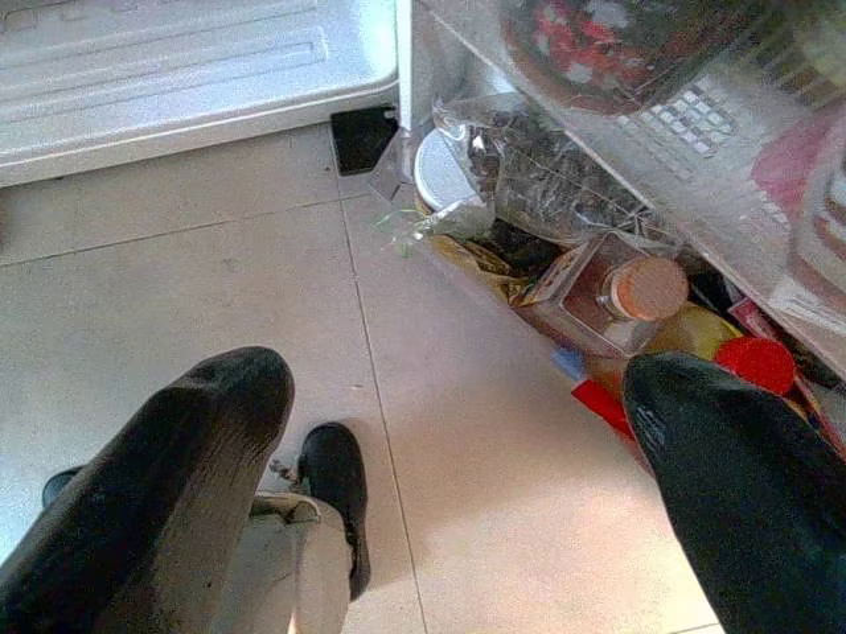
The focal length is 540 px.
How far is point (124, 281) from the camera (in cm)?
70.3
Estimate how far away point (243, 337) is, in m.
0.69
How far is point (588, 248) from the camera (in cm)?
44.8
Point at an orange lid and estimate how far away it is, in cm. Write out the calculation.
Position in the image: (651, 284)
Endpoints: (611, 288), (688, 288)
Apparent span = 688 - 611 = 77 px
True span: about 5.6 cm
Depth = focal length * true span / apparent span = 540 * 5.6 / 77 = 39.3 cm
